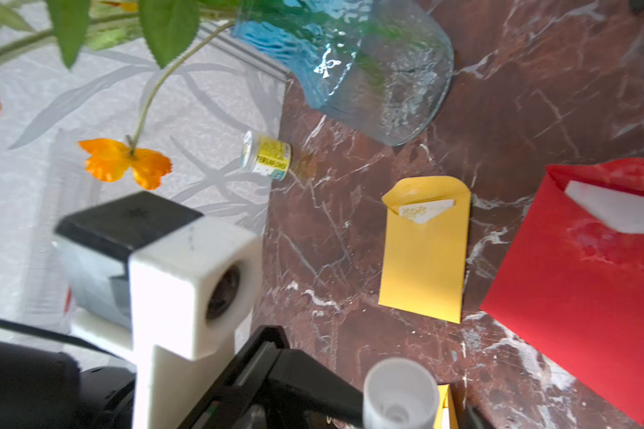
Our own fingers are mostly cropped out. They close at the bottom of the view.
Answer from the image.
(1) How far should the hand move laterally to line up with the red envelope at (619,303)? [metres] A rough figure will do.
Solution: The side offset from the fingertips to the red envelope at (619,303) works out to 0.15 m to the right.
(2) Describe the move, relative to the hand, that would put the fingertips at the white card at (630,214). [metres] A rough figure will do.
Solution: The hand-frame displacement from the fingertips to the white card at (630,214) is 0.16 m to the right, 0.03 m up and 0.10 m forward.
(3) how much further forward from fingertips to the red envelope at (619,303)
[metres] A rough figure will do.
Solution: Along the tool axis, the red envelope at (619,303) sits beyond the tool tip by 0.08 m.
